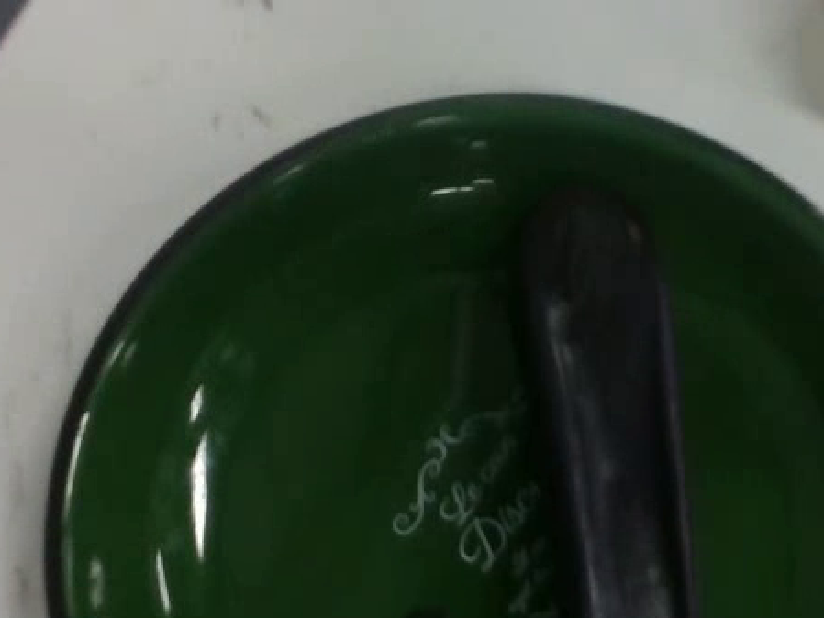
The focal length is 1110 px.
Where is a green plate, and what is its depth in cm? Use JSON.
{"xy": [254, 461], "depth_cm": 30.2}
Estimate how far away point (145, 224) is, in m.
0.32
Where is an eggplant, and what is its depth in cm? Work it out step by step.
Location: (610, 475)
Endpoints: (567, 510), (684, 497)
Span in the image = sqrt((684 - 567)^2 + (510 - 497)^2) = 118 px
Real span ≈ 2.9 cm
Distance = focal length * real span / span in the image = 1110 * 2.9 / 118 = 27.3 cm
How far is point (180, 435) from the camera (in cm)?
29.8
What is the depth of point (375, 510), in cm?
29.9
